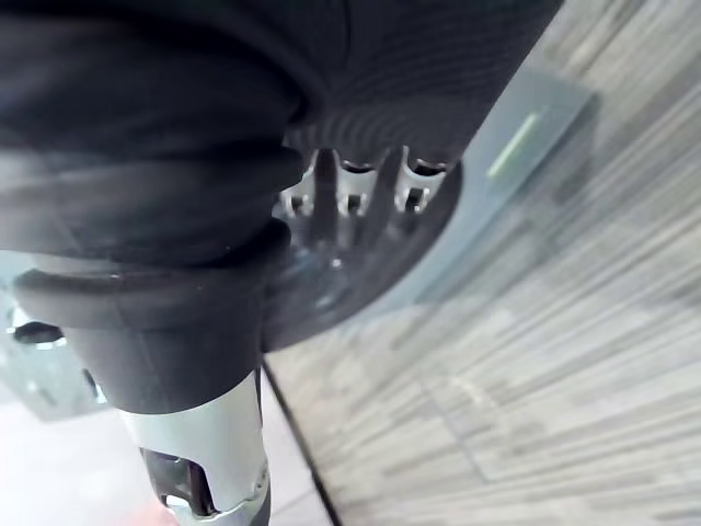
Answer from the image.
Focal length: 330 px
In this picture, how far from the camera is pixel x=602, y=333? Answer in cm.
57.6 centimetres
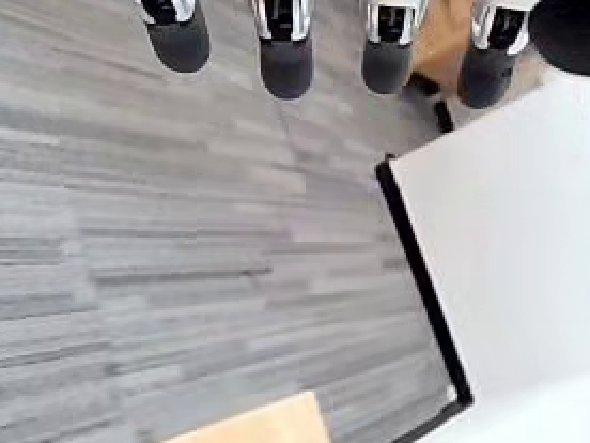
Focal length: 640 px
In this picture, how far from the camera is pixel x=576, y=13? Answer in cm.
6.5 centimetres
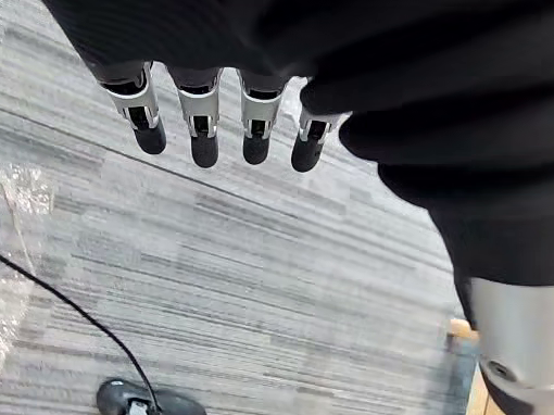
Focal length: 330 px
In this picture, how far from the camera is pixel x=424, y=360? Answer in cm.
85.1 centimetres
